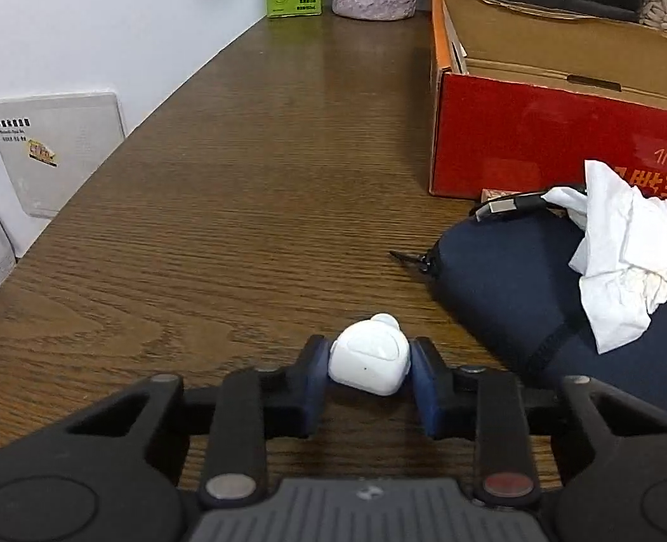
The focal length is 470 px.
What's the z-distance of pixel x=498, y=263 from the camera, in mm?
Looks like 171 mm.
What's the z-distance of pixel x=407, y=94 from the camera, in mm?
Looks like 356 mm.
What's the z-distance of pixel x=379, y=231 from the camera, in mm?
Looks like 232 mm.
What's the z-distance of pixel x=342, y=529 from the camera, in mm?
Looks like 54 mm.
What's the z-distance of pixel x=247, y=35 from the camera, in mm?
Looks like 494 mm.
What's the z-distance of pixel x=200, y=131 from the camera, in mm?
Looks like 320 mm.
